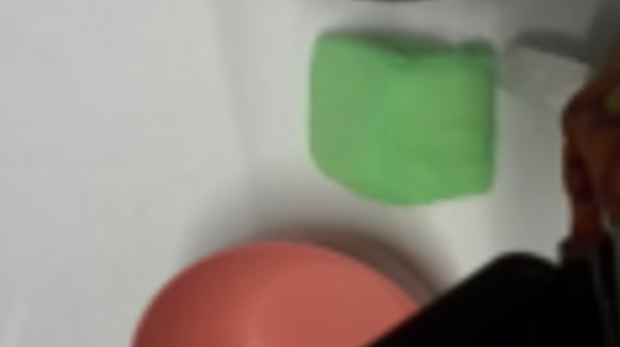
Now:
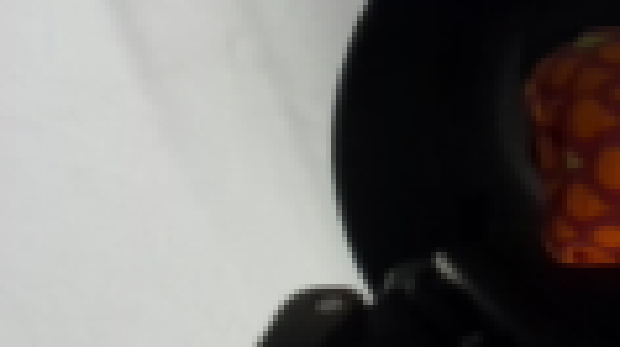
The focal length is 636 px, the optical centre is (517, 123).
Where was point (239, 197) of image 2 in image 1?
out of view
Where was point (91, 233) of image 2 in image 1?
out of view
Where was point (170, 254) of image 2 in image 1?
out of view
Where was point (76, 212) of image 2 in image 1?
out of view
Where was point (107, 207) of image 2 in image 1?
out of view
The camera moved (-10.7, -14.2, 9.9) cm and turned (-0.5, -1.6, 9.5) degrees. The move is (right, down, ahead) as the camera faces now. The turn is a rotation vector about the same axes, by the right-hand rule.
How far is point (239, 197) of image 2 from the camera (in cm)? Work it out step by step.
Match in image 1: out of view, so can't triangulate
Estimated depth: about 23.7 cm
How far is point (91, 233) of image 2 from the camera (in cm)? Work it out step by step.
Match in image 1: out of view, so can't triangulate
Estimated depth: about 24.2 cm
